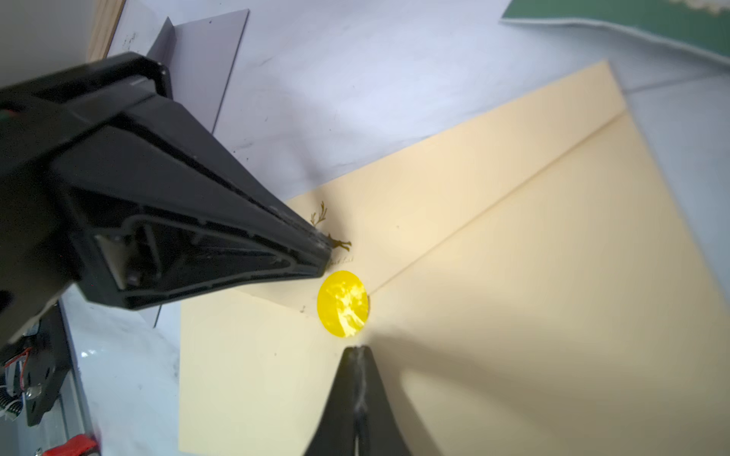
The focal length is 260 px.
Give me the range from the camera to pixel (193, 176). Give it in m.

Pixel (193, 176) sits about 0.075 metres away.

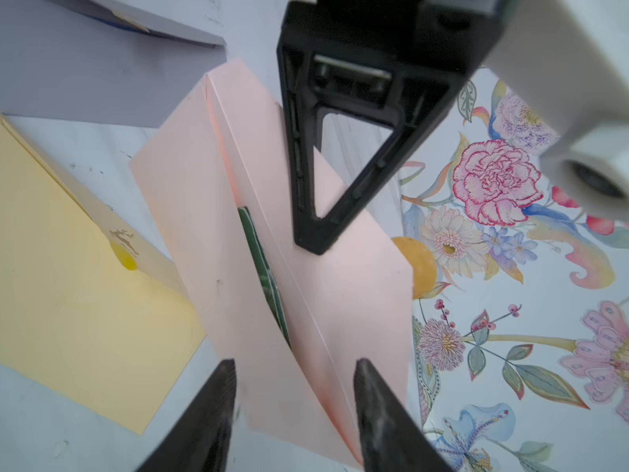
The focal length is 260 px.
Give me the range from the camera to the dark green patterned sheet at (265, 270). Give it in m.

The dark green patterned sheet at (265, 270) sits about 0.131 metres away.

